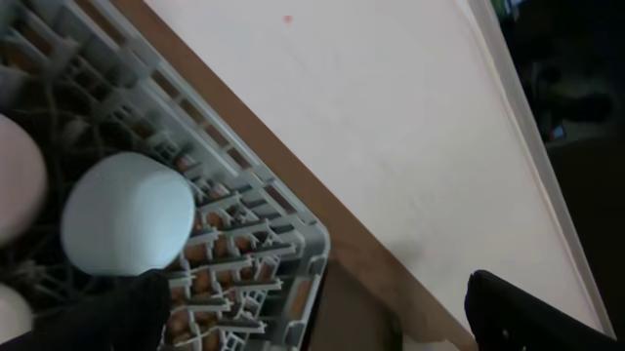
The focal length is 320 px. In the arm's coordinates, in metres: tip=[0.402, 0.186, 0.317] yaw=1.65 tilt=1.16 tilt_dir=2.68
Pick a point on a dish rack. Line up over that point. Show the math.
Dish rack: pixel (101, 100)
Going straight down, the gripper lands at: (44, 310)
Gap right in the picture ≈ -0.018 m, ignoring height (the point only appears right of the landing spot because of the viewpoint)
Gap up in the picture ≈ 0.219 m
Picture right, in the arm's axes = (cos(yaw), sin(yaw)) = (cos(1.65), sin(1.65)) = (-0.079, 0.997)
Picture up, in the arm's axes = (-sin(yaw), cos(yaw)) = (-0.997, -0.079)
Move = gap right × picture right + gap up × picture up = -0.018 × (-0.079, 0.997) + 0.219 × (-0.997, -0.079) = (-0.217, -0.035) m
New position = tip + move = (0.402, 0.186) + (-0.217, -0.035) = (0.185, 0.151) m
Distance to move = √((-0.217)² + (-0.035)²) = 0.220 m
Lined up before moving (within 0.02 m)? 0.220 ≥ 0.02, so no
